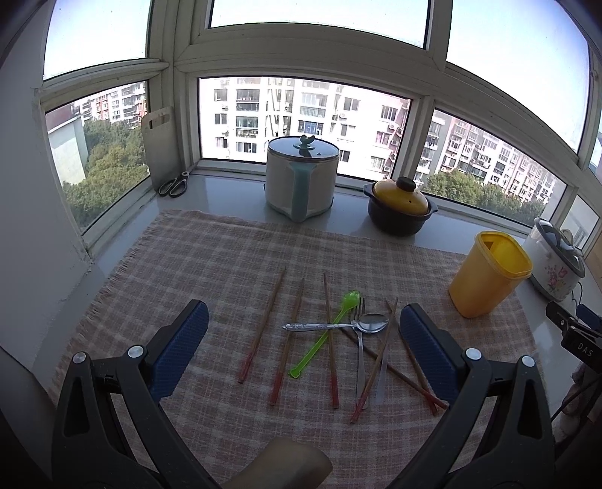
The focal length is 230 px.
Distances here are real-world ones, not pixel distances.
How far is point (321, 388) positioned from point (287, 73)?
26.66 inches

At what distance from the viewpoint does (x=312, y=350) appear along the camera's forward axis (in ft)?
0.99

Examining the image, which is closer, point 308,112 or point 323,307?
point 323,307

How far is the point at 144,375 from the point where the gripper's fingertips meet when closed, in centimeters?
9.3

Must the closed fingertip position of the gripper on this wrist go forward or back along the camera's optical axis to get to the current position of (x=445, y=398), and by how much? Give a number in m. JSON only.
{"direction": "back", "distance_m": 0.071}

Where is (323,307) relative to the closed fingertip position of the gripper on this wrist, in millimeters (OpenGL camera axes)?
(36, -79, -232)

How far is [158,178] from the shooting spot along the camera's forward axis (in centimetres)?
57.1

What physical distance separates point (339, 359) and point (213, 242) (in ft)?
1.06

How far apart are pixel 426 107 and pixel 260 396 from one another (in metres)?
0.71

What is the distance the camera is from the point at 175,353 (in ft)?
0.24

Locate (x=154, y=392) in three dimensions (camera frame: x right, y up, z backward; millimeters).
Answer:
(-51, -54, -55)

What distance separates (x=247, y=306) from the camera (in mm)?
348

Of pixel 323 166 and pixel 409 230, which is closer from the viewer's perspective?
pixel 323 166

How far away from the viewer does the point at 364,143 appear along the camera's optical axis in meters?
0.63

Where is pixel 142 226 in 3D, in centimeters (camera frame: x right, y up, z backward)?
(-38.2, 2.6, -46.2)

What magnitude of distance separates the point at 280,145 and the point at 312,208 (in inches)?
6.42

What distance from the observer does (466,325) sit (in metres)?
0.34

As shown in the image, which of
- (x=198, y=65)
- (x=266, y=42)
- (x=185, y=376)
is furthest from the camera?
(x=198, y=65)

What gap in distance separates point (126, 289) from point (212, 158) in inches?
21.08

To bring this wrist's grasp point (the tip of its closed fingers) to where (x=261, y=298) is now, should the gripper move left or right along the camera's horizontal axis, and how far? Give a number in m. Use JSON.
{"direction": "left", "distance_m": 0.065}

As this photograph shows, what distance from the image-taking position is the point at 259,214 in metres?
0.54

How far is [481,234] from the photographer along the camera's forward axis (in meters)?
0.34

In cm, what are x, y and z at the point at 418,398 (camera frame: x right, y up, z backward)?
(16.9, -23.2, -24.2)

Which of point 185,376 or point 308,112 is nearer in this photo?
point 185,376

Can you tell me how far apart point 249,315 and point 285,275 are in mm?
101

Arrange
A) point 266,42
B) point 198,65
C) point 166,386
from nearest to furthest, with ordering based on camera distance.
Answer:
point 166,386, point 266,42, point 198,65

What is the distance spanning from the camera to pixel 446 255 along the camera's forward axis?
491 mm
